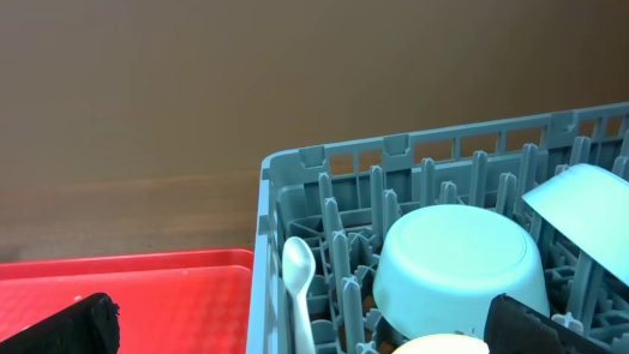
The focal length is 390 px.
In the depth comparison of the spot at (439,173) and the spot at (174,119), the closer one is the spot at (439,173).
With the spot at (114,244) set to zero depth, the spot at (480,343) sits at -32.7 cm.
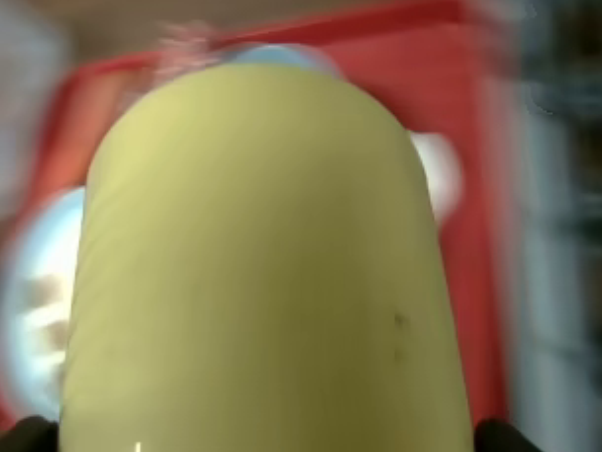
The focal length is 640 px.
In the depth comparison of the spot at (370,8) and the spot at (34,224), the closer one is the spot at (370,8).
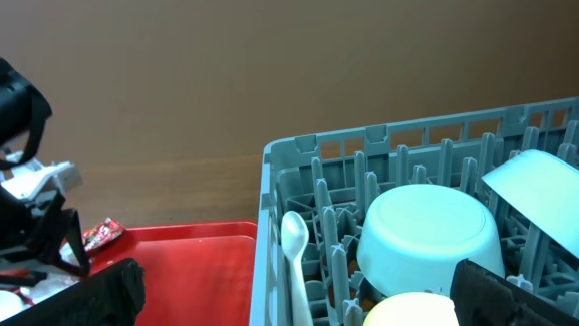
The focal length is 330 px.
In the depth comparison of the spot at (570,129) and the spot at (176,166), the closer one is the spot at (570,129).
